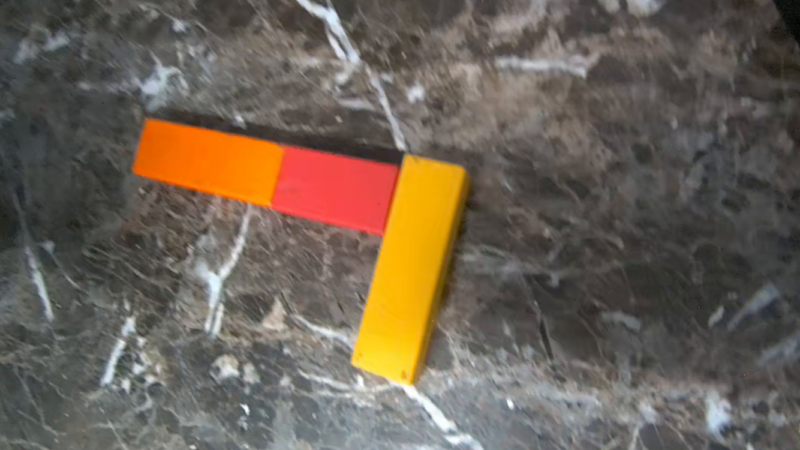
Going straight from the orange bar near (201, 159) to the red-orange block near (333, 189) covers 7.7 cm.
The breadth of the yellow block near (425, 214) is about 3.1 cm.
The image puts the red-orange block near (333, 189) at a depth of 18.8 cm.
